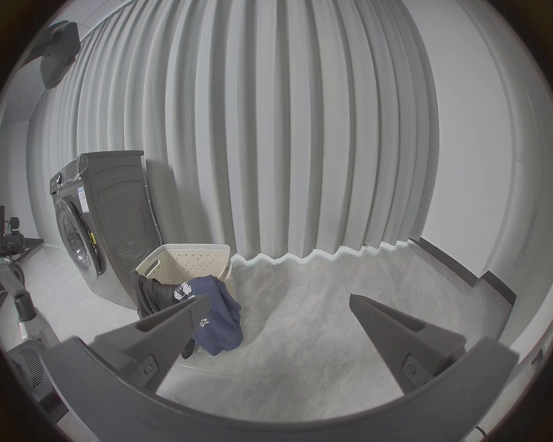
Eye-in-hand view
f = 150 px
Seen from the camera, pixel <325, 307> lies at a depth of 0.686m.
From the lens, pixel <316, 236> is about 1.108m away.
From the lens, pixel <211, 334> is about 0.403m away.
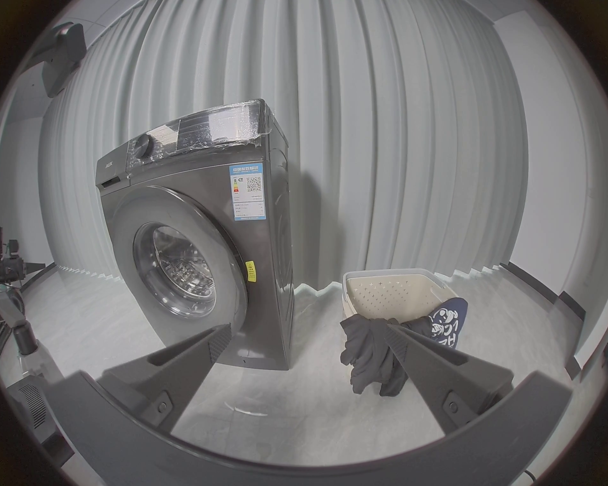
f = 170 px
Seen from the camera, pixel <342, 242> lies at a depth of 0.968m.
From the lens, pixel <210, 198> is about 0.305m away.
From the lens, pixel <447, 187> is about 0.788m away.
